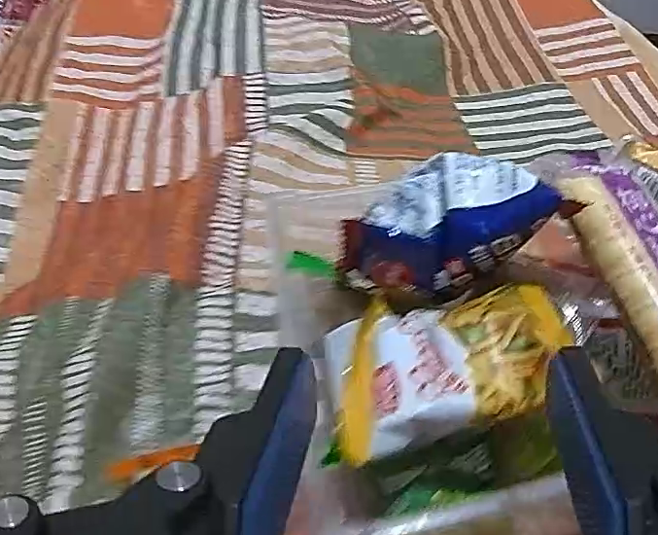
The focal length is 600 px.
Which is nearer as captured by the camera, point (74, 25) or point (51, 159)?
point (51, 159)

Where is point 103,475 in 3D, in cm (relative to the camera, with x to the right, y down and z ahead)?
(-10.2, 9.2, 24.1)

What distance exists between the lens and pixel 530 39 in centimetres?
62.5

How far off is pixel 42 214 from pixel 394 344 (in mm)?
380

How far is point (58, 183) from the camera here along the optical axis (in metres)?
0.481

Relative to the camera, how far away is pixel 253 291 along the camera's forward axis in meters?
0.334

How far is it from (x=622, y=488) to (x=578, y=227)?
0.510 ft

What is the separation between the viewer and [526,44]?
0.618 meters

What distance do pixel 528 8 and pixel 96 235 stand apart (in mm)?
555

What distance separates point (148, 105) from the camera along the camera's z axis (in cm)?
53.7

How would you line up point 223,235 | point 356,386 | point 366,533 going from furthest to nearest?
point 223,235
point 356,386
point 366,533

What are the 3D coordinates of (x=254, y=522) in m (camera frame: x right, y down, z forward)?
(-0.012, 0.037, 0.082)

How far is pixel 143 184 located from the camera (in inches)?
18.97

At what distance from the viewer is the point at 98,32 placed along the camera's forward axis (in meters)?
0.576

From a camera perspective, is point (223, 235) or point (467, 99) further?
point (467, 99)

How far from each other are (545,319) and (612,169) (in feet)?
0.248

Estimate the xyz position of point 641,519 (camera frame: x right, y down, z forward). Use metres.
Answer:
(0.041, 0.036, 0.069)

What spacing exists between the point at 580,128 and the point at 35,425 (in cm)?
50.2

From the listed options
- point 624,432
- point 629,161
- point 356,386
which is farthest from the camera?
point 629,161

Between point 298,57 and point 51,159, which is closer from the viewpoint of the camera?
point 51,159

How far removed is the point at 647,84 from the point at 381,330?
51.7cm

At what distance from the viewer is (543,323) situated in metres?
0.194

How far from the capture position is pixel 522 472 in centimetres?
20.5
